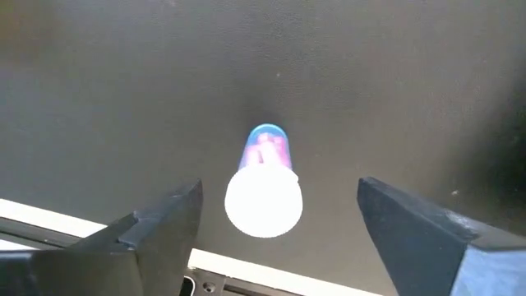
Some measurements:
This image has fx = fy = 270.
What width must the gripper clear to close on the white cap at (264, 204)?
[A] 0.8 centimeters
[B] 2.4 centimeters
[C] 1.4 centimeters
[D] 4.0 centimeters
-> [B] 2.4 centimeters
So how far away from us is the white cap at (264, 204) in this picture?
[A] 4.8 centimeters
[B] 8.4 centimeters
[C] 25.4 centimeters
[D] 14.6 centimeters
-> [B] 8.4 centimeters
